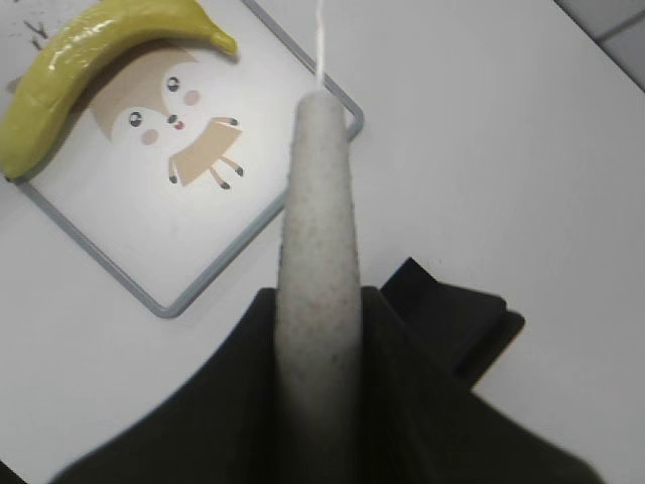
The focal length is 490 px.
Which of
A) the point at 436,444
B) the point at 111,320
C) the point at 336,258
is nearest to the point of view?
the point at 436,444

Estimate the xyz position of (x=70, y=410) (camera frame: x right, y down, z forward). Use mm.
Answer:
(-187, 138, 367)

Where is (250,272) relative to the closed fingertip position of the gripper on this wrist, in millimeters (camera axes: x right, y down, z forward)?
(-56, 12, 259)

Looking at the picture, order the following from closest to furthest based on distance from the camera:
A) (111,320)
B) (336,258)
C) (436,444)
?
1. (436,444)
2. (336,258)
3. (111,320)

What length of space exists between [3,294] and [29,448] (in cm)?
11.4

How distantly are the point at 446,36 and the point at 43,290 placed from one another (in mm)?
365

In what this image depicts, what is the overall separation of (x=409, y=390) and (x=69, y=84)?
34.4 cm

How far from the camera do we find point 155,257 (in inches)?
14.63

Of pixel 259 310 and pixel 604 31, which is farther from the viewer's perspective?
pixel 604 31

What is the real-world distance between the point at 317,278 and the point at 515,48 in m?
0.37

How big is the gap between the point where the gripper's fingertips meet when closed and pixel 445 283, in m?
0.26

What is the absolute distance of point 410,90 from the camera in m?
0.39

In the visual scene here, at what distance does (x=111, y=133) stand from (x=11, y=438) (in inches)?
9.24

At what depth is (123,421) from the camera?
37.0 centimetres

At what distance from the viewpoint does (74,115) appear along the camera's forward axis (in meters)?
0.37

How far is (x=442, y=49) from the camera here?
0.40 meters

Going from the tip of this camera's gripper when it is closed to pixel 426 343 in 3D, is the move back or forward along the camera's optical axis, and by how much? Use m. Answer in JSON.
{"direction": "forward", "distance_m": 0.186}

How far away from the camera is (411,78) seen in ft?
1.29

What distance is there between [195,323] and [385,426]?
321 mm

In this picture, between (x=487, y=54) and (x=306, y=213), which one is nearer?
(x=306, y=213)

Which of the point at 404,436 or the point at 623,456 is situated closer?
the point at 404,436

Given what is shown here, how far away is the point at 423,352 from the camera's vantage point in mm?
89

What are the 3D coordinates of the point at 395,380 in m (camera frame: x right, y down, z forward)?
(0.011, 0.025, 0.079)

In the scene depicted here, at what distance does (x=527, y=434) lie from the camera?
66 millimetres

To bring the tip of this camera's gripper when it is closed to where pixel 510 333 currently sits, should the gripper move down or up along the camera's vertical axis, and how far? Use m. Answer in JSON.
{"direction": "down", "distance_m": 0.035}

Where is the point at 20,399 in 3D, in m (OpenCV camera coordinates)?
(-0.222, 0.129, 0.365)

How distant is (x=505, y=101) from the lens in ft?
1.32
